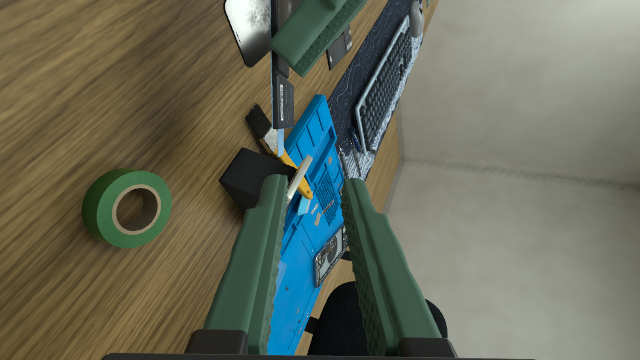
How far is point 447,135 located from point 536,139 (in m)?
0.914

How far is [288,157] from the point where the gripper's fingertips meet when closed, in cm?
27.5

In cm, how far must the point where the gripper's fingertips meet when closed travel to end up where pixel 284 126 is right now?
6.5

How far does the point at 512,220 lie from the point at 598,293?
0.956 m

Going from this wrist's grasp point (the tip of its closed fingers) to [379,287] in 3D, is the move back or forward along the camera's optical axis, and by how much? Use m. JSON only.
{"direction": "back", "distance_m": 0.076}

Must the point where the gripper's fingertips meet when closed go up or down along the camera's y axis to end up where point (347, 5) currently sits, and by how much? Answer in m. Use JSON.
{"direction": "up", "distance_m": 0.124}

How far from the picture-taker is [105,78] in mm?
238

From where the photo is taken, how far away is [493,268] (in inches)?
128.85

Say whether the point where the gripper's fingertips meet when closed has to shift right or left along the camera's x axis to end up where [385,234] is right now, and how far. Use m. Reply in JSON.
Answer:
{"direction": "right", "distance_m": 0.027}

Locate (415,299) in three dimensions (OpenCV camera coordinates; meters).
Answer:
(0.026, 0.033, 0.087)

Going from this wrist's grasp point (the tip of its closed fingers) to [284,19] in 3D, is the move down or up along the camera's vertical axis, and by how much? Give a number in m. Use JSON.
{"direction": "up", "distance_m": 0.109}

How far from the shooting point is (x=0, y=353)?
0.673 ft

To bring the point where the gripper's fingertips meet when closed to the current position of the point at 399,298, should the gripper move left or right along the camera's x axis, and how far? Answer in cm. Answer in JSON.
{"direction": "right", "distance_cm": 2.4}

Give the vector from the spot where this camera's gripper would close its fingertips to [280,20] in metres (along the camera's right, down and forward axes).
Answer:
(-0.021, -0.102, 0.025)

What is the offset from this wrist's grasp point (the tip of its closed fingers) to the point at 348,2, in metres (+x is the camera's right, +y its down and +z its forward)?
(0.022, -0.126, 0.050)

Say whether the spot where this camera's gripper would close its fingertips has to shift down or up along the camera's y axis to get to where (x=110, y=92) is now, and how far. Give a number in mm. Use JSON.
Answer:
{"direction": "up", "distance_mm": 72}

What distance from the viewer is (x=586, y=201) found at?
349.3cm

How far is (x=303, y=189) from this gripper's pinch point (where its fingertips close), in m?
0.299

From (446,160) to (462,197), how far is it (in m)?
0.578

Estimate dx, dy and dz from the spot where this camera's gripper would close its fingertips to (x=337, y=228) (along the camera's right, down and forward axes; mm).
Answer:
(40, 98, 519)
